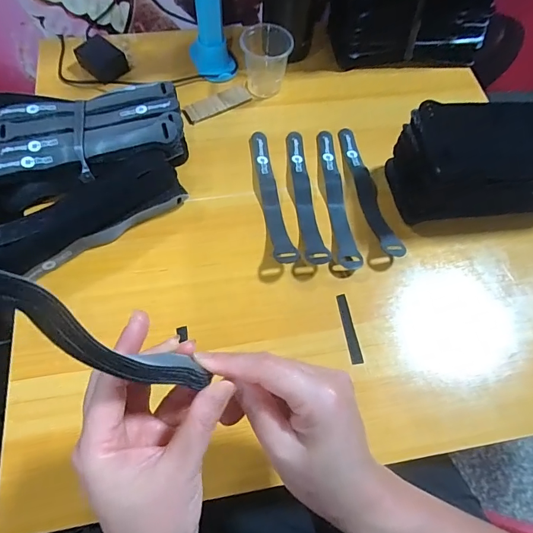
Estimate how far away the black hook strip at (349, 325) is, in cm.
39.4
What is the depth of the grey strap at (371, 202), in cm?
46.7
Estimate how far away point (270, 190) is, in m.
0.446
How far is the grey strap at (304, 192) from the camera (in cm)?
45.9
